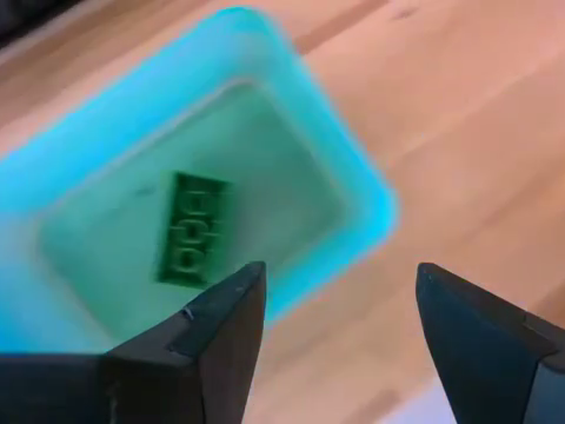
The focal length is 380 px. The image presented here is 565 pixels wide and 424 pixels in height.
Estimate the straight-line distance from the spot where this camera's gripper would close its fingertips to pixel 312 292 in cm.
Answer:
14.1

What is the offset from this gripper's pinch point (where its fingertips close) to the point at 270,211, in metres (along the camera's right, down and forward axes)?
(-0.026, -0.020, 0.134)

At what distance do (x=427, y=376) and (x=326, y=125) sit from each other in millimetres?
182

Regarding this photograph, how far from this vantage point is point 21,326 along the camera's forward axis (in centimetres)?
22.2

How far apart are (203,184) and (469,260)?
0.18 metres

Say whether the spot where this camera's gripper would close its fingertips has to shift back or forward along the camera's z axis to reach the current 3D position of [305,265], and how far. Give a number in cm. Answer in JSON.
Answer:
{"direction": "forward", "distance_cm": 13.5}

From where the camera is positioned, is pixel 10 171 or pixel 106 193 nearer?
pixel 10 171

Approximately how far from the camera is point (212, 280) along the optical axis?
0.769 ft

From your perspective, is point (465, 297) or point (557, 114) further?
point (557, 114)

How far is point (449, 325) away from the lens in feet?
0.27

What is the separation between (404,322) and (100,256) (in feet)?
0.65

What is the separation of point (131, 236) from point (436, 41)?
23.2 cm

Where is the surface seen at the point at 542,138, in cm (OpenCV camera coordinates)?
(17.9, -5.1, 24.8)

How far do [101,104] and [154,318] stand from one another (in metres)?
0.13

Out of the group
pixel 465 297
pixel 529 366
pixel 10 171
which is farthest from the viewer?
pixel 10 171

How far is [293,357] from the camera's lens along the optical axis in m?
0.25

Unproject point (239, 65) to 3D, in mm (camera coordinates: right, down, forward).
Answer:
(-26, -89, 234)

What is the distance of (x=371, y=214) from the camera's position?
0.794ft

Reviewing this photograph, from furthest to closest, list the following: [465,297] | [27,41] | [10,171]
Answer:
[27,41] → [10,171] → [465,297]

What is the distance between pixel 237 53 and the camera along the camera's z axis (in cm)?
22.4

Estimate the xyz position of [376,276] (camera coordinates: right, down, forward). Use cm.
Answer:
(6.2, 4.2, 24.7)

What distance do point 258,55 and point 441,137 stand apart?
0.13 metres

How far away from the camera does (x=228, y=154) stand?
0.791ft

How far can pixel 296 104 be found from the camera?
0.23 metres

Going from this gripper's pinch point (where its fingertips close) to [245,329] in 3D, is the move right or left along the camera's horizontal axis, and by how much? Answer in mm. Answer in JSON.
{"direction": "left", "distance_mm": 27}

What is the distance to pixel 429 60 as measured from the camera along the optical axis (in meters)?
0.24

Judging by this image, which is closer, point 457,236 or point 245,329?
point 245,329
